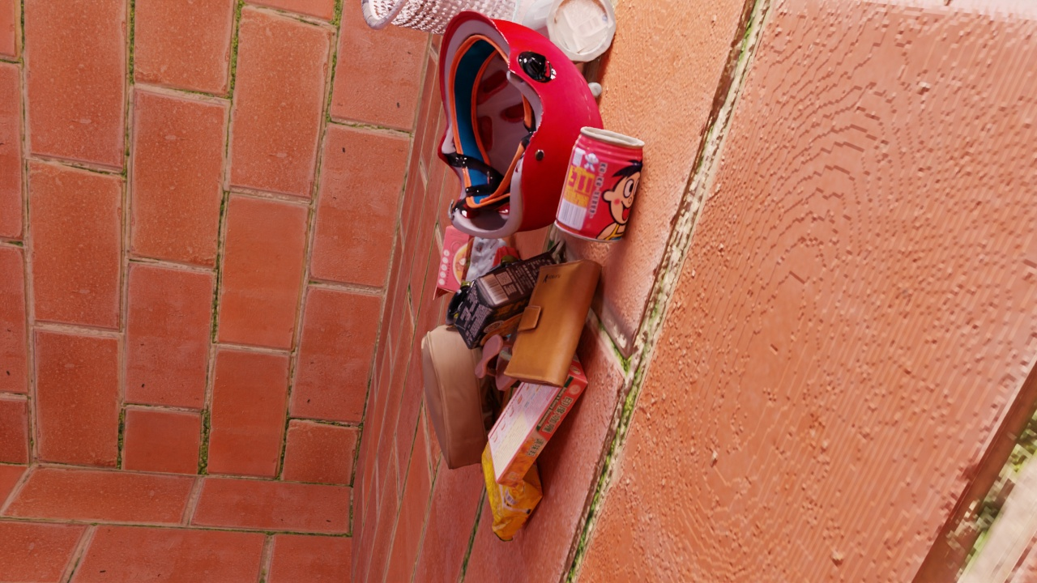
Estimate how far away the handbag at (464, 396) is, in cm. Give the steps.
Edges: (434, 328), (478, 462)
Physical span: about 20.5 cm
Apparent span = sqrt((478 - 434)^2 + (462 - 328)^2) = 141 px
Focal length: about 740 px
Distance = focal length * physical span / apparent span = 740 * 20.5 / 141 = 107.6 cm
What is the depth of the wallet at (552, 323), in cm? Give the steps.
Edges: (572, 261), (532, 383)
Physical span: about 13.4 cm
Apparent span = sqrt((572 - 532)^2 + (383 - 261)^2) = 128 px
Distance = focal length * physical span / apparent span = 740 * 13.4 / 128 = 77.5 cm
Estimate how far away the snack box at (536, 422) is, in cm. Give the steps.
Edges: (578, 361), (495, 482)
Physical span: about 15.7 cm
Apparent span = sqrt((578 - 495)^2 + (482 - 361)^2) = 147 px
Distance = focal length * physical span / apparent span = 740 * 15.7 / 147 = 79.0 cm
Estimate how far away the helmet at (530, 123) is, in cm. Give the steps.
Edges: (503, 20), (503, 237)
Physical span: about 23.4 cm
Apparent span = 237 - 20 = 217 px
Distance = focal length * physical span / apparent span = 740 * 23.4 / 217 = 79.8 cm
